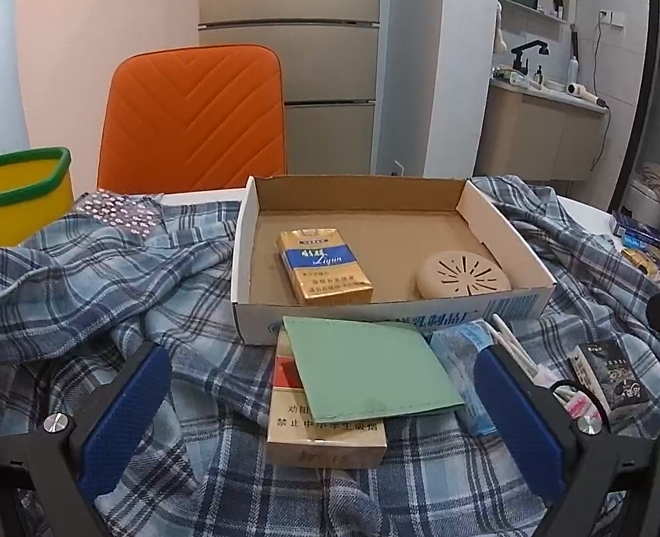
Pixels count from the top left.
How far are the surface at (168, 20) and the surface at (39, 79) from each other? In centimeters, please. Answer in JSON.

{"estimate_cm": 64.3}

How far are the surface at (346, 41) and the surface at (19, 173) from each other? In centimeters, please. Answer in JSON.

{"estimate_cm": 89.6}

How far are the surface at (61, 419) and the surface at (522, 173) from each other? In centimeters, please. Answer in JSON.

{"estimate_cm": 167.3}

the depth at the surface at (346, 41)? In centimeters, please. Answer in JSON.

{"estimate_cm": 88.0}

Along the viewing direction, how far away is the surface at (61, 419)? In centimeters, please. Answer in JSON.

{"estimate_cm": 6.3}

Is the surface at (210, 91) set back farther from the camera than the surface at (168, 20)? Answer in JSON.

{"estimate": false}

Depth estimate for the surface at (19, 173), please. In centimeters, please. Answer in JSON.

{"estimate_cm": 28.7}

